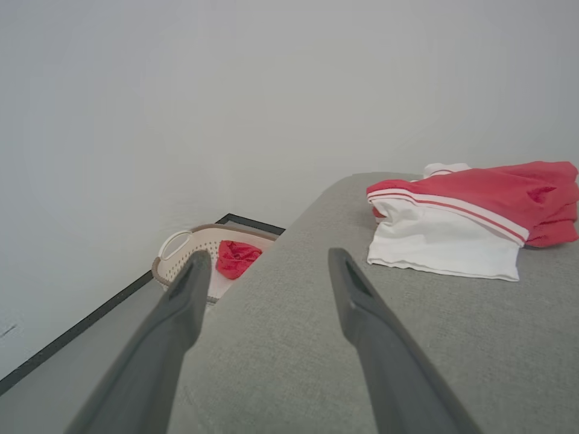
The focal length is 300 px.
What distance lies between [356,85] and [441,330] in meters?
0.575

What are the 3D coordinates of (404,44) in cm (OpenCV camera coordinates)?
(22.8, -34.3, 58.5)

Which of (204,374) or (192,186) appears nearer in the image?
(204,374)

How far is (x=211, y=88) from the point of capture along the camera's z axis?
0.877 meters

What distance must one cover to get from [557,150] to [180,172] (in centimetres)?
93.0

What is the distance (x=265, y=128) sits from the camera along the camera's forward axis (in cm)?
84.3

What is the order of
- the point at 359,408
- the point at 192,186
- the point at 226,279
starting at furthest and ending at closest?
the point at 192,186 > the point at 226,279 > the point at 359,408

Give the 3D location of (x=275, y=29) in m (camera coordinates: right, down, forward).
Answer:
(-0.033, -0.447, 0.686)

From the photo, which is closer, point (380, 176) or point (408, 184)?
point (408, 184)

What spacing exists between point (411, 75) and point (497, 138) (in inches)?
8.36

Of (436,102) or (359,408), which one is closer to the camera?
(359,408)

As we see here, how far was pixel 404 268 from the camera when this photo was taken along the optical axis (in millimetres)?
315

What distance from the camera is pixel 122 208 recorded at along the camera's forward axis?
812 mm

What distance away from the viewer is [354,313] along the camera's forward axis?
8.1 cm

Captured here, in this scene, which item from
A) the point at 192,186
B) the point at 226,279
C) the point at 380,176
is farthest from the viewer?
the point at 192,186

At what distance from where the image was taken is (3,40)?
1.646ft

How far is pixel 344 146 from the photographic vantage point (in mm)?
758

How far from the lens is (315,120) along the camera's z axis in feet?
2.493

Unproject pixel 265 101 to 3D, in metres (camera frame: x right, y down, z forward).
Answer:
(-0.069, -0.317, 0.800)

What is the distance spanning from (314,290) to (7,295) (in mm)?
766

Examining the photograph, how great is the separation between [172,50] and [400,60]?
1.938 feet

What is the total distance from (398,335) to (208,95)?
0.957 metres

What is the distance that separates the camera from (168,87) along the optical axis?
0.805 metres
